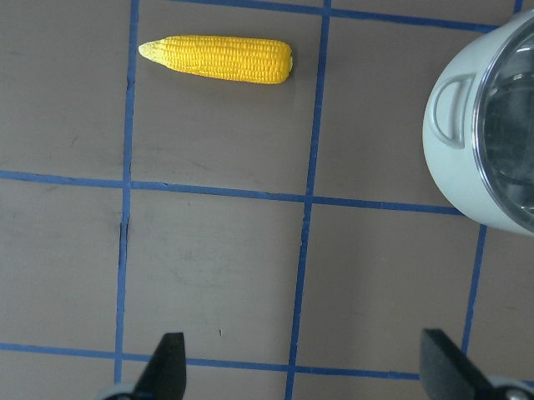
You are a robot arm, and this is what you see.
**Question:** Viewing this photo the right way up, on which side of the corn does the lid appear: right or left?
**Answer:** right

**Question:** Does the lid lie within pixel columns 0 to width / 2?
**Answer:** no

**Question:** Counting pixel rows from the top of the image, which of the corn or the lid has the lower row index?
**Answer:** the corn

**Question:** Using the usual image convention with the origin at the top-left corner, which has a greater row index: the lid or the corn?
**Answer:** the lid

**Question:** In a 180-degree rotated copy of this photo, is the gripper to the left of the corn?
**Answer:** yes

